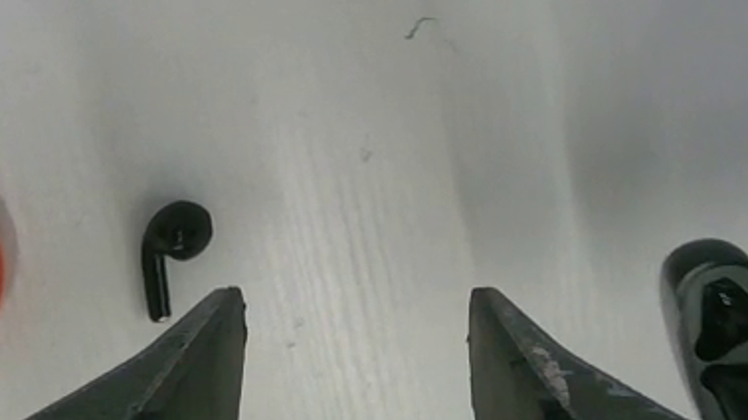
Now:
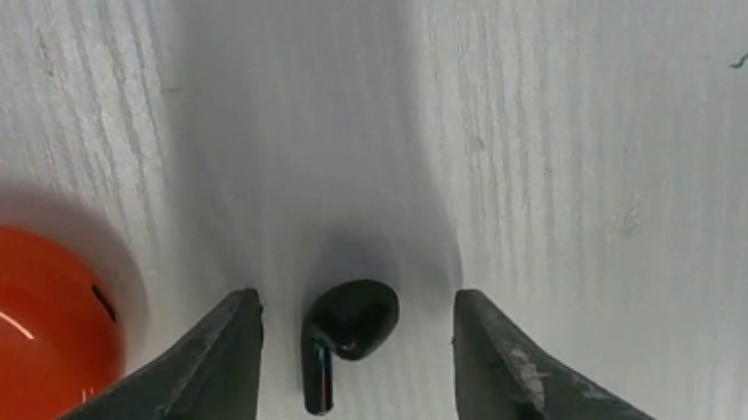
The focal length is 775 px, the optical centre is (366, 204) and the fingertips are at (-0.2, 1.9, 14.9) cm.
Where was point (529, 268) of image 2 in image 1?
[302, 187]
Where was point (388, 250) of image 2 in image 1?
[200, 178]
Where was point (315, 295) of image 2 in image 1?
[150, 215]
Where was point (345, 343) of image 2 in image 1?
[174, 246]
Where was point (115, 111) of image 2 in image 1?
out of view
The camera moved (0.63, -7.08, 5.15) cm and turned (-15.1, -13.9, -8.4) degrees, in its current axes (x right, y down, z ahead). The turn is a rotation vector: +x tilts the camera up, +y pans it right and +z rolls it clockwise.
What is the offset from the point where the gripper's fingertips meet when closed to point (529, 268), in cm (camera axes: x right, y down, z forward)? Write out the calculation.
In image 1: (302, 187)
Lens distortion: small
With the camera's turn undone = (302, 187) rotated by (15.1, 13.9, 8.4) degrees = (512, -21)
Disparity in y = -21 − 268 = -289 px
Pixels from centre = -21 − 204 = -225 px
Depth = (focal length × move down − pixels from centre × move ahead) / disparity = (775 × (-7.08) − (-225) × 5.15) / (-289) = (-5487 − (-1158.75)) / (-289) = -4328.25 / (-289) = 15.0 cm
Right of the camera = (x − centre x) × depth / focal length = (529 − 366) × 15.0 / 775 = 3.2 cm
Down from the camera = (y − centre y) × depth / focal length = (268 − 204) × 15.0 / 775 = 1.2 cm
From the fingertips = (right, down, depth) − fingertips = (3.2, 1.2, 15.0) − (-0.2, 1.9, 14.9) = (3.4, -0.7, 0.1) cm
If I closed now, would that point be between the fingertips? maybe
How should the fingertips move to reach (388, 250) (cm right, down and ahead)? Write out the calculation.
In image 1: (200, 178)
Lens distortion: small
With the camera's turn undone = (200, 178) rotated by (15.1, 13.9, 8.4) degrees = (409, -42)
Disparity in y = -42 − 250 = -292 px
Pixels from centre = -42 − 204 = -246 px
Depth = (focal length × move down − pixels from centre × move ahead) / disparity = (775 × (-7.08) − (-246) × 5.15) / (-292) = (-5487 − (-1266.9)) / (-292) = -4220.1 / (-292) = 14.5 cm
Right of the camera = (x − centre x) × depth / focal length = (388 − 366) × 14.5 / 775 = 0.4 cm
Down from the camera = (y − centre y) × depth / focal length = (250 − 204) × 14.5 / 775 = 0.9 cm
From the fingertips = (right, down, depth) − fingertips = (0.4, 0.9, 14.5) − (-0.2, 1.9, 14.9) = (0.6, -1.0, -0.4) cm
If I closed now, would that point be between the fingertips? maybe
